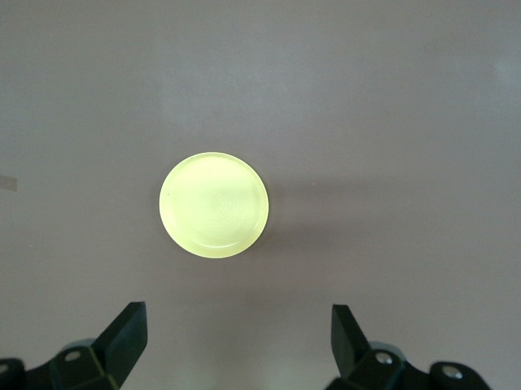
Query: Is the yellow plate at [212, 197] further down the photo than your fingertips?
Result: No
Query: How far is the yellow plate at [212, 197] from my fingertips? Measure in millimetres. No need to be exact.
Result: Approx. 392mm
